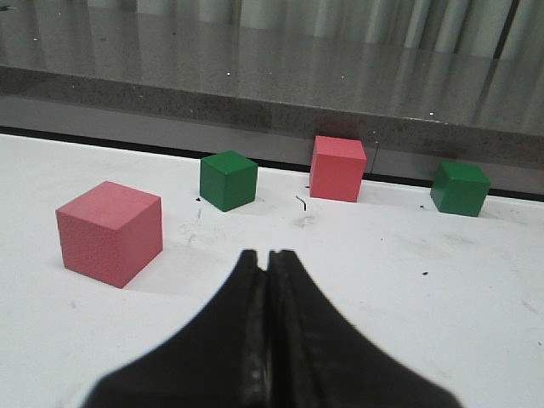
Determine the distance from pixel (185, 96) to the dark ledge @ (273, 102). I need it in centimeters. Round it.
Answer: 12 cm.
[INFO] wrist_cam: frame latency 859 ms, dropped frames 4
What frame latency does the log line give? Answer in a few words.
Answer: 859 ms
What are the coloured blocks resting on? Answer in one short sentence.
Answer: The blocks are resting on a white surface.
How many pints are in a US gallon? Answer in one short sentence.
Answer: There are 8 pints in a US gallon.
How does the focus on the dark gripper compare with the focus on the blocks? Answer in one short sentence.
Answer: The gripper is blurry, while the blocks look fairly sharp.
Let me know the depth of the green cube @ (227, 178). I need it in centimeters. Round it.
Answer: 45 cm.
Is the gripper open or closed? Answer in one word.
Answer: Closed
